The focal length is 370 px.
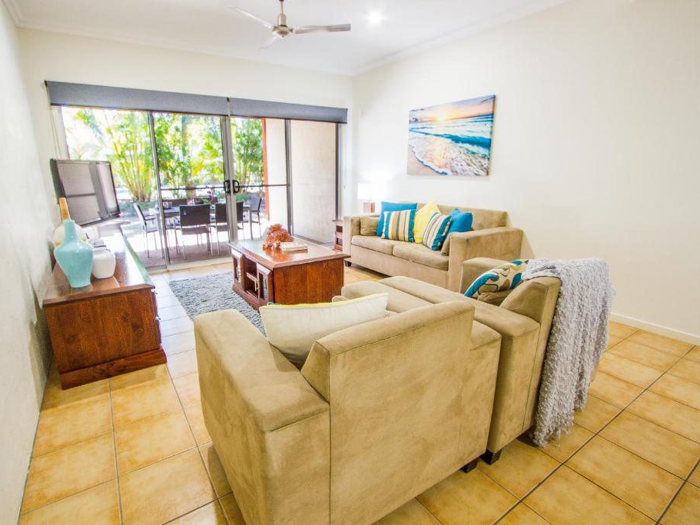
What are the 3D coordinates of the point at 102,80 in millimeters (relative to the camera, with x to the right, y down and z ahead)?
(-2697, -1982, 3875)

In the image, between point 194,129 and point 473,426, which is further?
point 194,129

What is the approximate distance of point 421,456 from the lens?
1.35m

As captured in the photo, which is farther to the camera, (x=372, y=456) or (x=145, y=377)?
(x=145, y=377)

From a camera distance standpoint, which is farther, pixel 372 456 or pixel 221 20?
pixel 221 20

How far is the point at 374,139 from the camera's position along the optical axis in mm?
5458

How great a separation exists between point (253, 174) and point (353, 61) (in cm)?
211

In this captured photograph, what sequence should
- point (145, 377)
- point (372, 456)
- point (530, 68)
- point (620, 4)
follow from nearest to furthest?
point (372, 456) < point (145, 377) < point (620, 4) < point (530, 68)

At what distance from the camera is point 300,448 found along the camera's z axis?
1.00 meters

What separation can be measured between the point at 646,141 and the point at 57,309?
4.19 metres

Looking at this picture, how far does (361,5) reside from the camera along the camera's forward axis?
3.33 m

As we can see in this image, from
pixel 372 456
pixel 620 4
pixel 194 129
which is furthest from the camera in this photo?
pixel 194 129

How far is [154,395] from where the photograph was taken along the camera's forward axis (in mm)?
2140

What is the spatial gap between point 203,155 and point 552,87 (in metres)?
4.01

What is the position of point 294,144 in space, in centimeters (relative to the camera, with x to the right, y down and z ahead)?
(-89, -187, 580)

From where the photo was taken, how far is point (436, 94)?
4.41 m

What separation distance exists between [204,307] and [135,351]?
1026 millimetres

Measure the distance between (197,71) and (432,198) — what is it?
3.30 metres

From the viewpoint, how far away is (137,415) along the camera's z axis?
1.96 m

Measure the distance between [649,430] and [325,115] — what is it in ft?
16.8

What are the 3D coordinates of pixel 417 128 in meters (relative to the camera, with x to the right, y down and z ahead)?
(0.84, -1.69, 4.67)

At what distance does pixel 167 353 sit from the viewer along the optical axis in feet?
8.56

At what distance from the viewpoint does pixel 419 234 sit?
423 centimetres
